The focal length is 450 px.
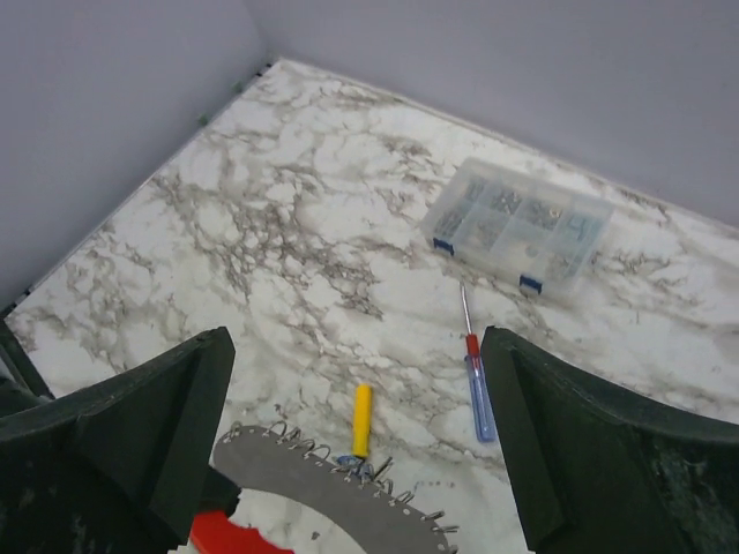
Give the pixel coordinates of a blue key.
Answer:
[353, 464]

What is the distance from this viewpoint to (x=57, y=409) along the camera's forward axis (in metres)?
0.08

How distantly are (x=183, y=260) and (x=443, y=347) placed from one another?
44.2 centimetres

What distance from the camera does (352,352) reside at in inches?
22.66

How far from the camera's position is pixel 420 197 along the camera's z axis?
663 millimetres

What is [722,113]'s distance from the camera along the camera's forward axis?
0.44 m

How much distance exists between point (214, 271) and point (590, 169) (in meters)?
0.56

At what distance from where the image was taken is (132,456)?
88 mm

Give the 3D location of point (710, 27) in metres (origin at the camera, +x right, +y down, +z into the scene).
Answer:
(0.296, -0.222, 0.393)

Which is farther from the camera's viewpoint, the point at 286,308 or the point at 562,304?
the point at 286,308

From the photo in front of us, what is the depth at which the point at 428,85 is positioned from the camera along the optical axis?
28.17 inches

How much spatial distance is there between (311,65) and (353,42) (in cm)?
16.2

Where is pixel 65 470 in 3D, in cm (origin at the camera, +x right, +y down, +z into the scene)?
(-4.8, 3.0, 7.0)

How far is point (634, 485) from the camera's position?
0.06m

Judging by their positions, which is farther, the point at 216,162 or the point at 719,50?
the point at 216,162

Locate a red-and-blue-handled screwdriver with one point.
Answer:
(477, 390)

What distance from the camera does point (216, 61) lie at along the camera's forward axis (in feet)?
2.91

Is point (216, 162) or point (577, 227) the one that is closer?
point (577, 227)

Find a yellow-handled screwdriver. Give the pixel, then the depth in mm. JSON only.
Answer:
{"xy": [364, 419], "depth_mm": 517}

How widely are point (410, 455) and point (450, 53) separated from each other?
52.9 cm
